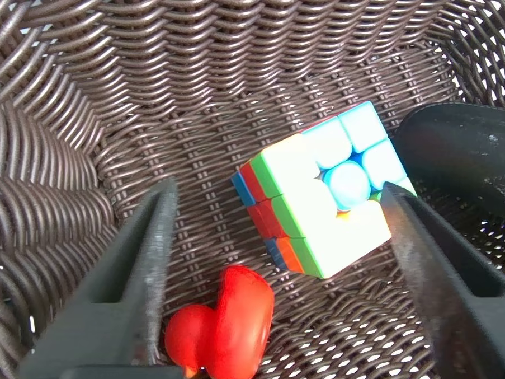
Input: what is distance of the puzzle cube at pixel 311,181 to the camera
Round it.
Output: Somewhere near 14 cm.
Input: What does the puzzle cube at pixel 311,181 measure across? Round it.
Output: About 8 cm.
